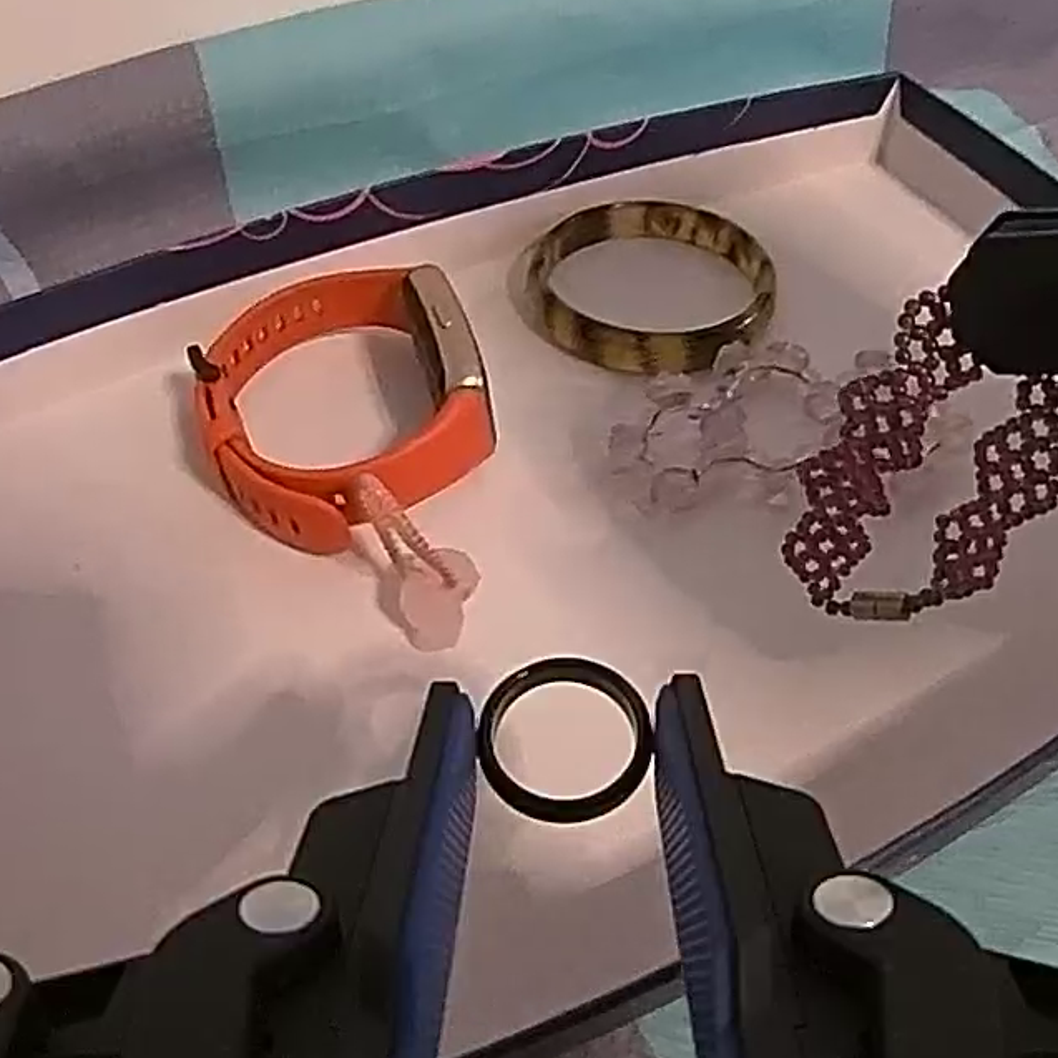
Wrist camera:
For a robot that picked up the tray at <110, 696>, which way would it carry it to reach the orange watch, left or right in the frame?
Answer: Right.
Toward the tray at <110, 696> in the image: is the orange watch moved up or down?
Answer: Down.
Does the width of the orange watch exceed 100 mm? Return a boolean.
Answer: False
